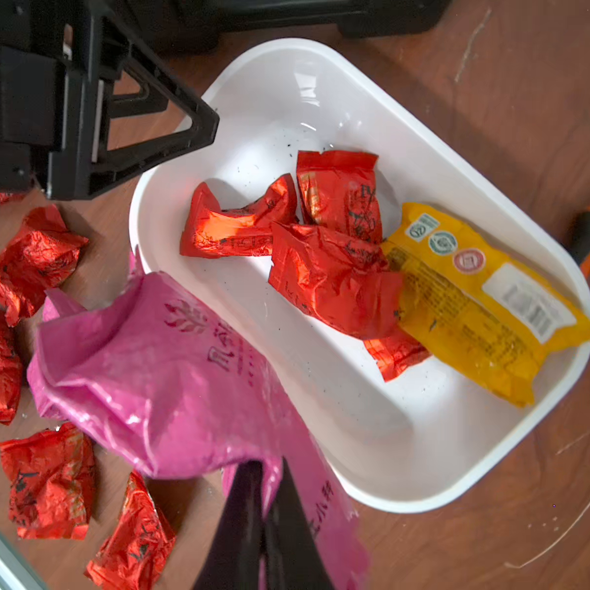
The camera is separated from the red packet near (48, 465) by 24 centimetres.
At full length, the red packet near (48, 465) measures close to 8 centimetres.
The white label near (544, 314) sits 16 centimetres from the camera.
